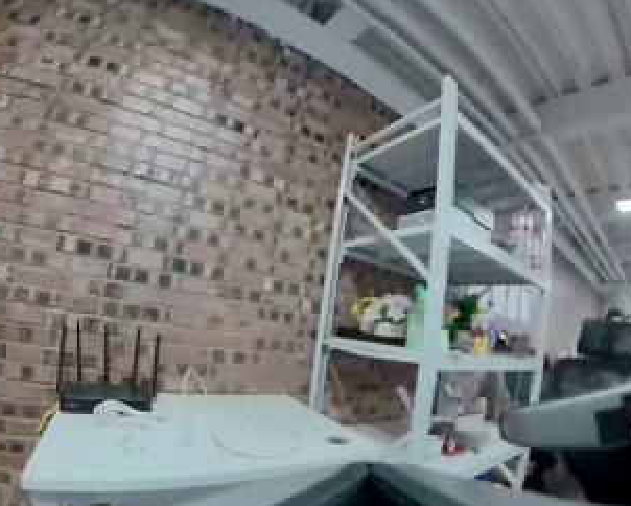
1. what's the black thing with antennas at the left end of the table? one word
router
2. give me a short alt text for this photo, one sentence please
a white table and a metal shelving unit stand by a brick wall.
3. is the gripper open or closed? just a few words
can't tell from this view
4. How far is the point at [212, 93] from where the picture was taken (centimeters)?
119 cm
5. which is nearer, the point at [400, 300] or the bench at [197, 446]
the bench at [197, 446]
